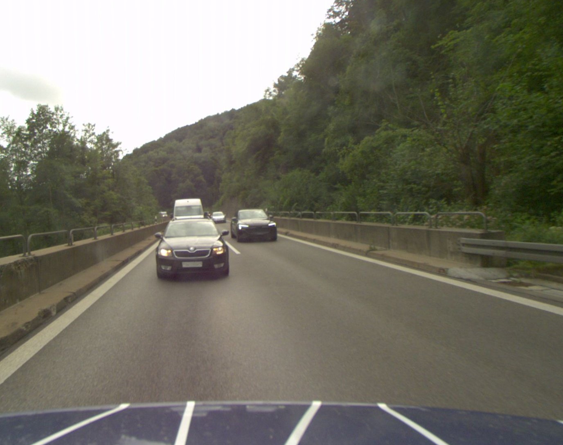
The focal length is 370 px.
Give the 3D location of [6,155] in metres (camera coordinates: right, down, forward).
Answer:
(-34.08, -8.37, 39.81)

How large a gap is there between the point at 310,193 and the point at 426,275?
2901 cm

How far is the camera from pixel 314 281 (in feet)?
29.4

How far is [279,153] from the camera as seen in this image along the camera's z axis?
181 ft

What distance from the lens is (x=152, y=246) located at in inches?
720

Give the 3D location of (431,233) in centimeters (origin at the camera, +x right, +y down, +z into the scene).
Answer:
(360, 26, 1067)

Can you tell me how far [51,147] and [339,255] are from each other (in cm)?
4702

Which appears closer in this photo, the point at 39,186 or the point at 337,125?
the point at 337,125

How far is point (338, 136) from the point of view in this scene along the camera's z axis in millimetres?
40171

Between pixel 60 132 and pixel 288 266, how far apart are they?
50.5 metres

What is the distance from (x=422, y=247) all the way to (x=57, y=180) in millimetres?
52265

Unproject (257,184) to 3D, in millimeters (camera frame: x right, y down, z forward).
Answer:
(-3892, -5526, 54650)

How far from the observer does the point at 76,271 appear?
8.43 meters

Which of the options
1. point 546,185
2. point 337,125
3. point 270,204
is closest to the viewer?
point 546,185

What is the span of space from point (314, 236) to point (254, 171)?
43648 mm

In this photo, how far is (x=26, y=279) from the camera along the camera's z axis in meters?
5.72

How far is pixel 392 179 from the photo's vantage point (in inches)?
714

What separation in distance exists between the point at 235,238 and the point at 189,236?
8.81 m

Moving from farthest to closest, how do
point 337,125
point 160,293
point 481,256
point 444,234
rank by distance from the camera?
point 337,125 → point 444,234 → point 481,256 → point 160,293

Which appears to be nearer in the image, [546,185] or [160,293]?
[160,293]

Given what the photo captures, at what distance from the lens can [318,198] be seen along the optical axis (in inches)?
1597

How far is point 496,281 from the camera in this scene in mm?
8531

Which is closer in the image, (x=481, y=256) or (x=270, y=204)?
(x=481, y=256)
